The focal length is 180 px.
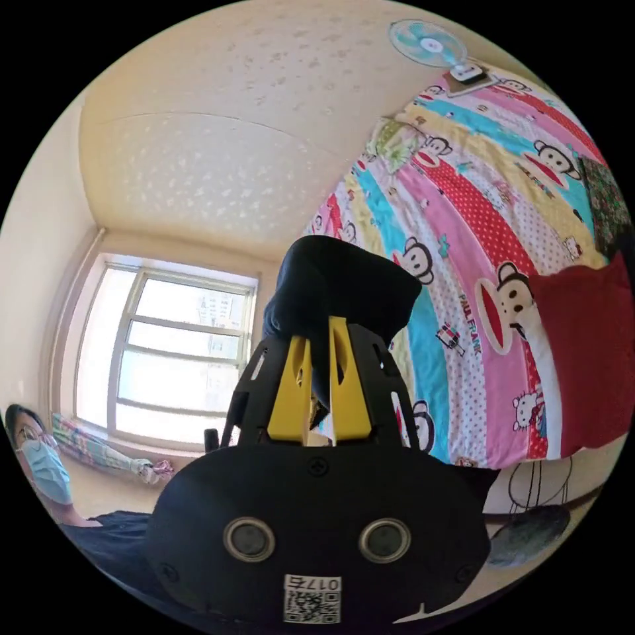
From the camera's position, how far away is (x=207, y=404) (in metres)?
1.765

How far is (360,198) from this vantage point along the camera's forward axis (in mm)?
1099

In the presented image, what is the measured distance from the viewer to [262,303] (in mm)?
2170

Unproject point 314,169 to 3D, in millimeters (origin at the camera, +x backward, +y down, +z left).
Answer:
(-1272, -1343, 33)

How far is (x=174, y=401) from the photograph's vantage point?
1.591m

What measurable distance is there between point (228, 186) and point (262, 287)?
1.239 metres

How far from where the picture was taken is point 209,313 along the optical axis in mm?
2115

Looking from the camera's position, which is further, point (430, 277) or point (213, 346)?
point (213, 346)

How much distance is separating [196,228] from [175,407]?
2.083 m

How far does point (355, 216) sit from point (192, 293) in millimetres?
2152

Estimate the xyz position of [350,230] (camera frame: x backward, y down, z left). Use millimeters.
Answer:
(-1161, -641, -223)

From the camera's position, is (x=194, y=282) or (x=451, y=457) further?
(x=194, y=282)

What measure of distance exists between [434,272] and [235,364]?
2.126 metres

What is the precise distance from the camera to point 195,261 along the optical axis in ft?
6.330

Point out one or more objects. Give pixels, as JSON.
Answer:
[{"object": "dark floral cloth", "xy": [608, 198]}, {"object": "fan", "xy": [430, 43]}, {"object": "pants", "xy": [337, 284]}, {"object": "window", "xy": [171, 350]}, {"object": "red garment", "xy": [589, 344]}]

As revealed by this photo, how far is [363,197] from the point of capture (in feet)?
3.530

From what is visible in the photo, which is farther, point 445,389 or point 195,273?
point 195,273

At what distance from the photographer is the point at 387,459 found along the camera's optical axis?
4.5cm
